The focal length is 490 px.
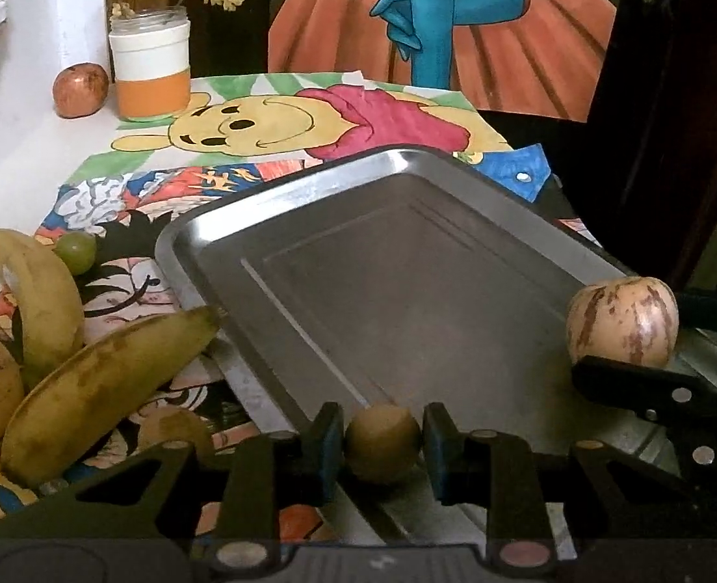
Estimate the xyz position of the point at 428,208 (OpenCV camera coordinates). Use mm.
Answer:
(44, -52, 299)

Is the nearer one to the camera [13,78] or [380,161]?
[380,161]

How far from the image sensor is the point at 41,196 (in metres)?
0.308

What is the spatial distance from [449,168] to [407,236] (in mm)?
72

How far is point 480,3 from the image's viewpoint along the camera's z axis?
0.664 m

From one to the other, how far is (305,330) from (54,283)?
0.122 metres

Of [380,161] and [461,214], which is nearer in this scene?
[461,214]

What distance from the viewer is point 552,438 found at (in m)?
0.175

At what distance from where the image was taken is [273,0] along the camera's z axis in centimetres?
64.0

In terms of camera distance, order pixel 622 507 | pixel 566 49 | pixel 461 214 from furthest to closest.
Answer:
pixel 566 49, pixel 461 214, pixel 622 507

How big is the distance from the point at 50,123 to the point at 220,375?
42.2cm

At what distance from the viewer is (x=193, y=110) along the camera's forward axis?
454mm

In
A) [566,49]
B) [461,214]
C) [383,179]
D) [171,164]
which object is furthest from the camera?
[566,49]

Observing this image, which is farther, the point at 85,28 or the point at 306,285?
the point at 85,28

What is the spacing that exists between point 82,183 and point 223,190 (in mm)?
120

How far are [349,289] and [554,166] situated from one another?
2.597 feet

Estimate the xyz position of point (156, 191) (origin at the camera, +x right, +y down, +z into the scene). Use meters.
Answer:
(-0.140, -0.069, 0.308)

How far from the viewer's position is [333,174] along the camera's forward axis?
1.015ft

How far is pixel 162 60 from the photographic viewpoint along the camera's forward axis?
0.397 metres

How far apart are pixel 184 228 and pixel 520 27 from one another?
70.0cm

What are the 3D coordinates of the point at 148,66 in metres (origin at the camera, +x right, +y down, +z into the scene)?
(-0.203, -0.214, 0.394)

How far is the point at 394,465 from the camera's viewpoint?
0.146 meters

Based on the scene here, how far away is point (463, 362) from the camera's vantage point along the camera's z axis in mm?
206
